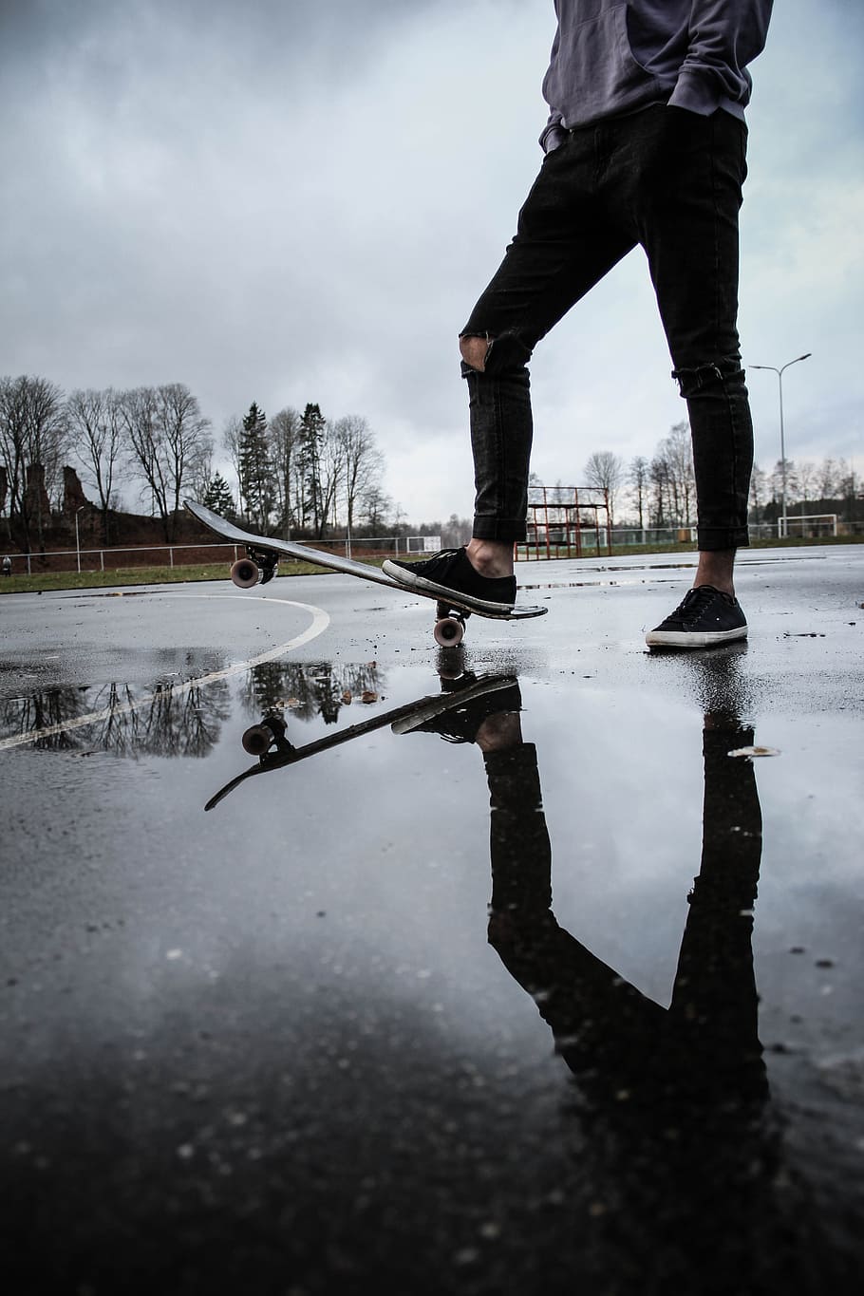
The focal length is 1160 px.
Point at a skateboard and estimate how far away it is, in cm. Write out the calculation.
Pixel: (350, 567)
Opposite edges: (187, 507), (541, 616)
Apparent size = sqrt((541 - 187)^2 + (616 - 507)^2) = 370 px
Physical size: about 76.4 cm
Depth = focal length * physical size / apparent size = 1160 * 76.4 / 370 = 239.5 cm
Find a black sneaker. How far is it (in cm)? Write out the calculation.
Pixel: (455, 581)
Opposite edges: (385, 563), (515, 596)
Apparent size = sqrt((515 - 385)^2 + (596 - 563)^2) = 134 px
Physical size: about 25.9 cm
Depth = focal length * physical size / apparent size = 1160 * 25.9 / 134 = 224.2 cm
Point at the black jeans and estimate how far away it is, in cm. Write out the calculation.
Pixel: (576, 252)
Opposite edges: (518, 539), (666, 107)
Apparent size = sqrt((666 - 518)^2 + (539 - 107)^2) = 457 px
Physical size: about 83.0 cm
Depth = focal length * physical size / apparent size = 1160 * 83.0 / 457 = 210.7 cm
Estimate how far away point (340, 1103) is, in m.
0.857
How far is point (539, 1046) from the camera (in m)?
0.890
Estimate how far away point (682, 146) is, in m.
2.020
